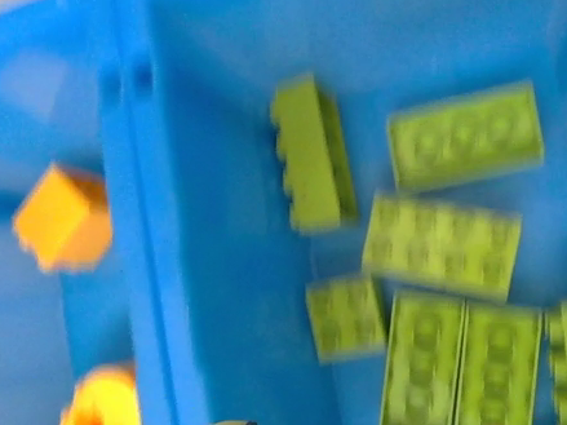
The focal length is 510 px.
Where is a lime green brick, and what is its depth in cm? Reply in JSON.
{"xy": [465, 138], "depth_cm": 22.6}
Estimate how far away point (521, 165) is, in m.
0.226
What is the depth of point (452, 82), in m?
0.234
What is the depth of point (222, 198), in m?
0.174
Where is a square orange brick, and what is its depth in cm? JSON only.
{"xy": [63, 220], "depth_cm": 24.8}
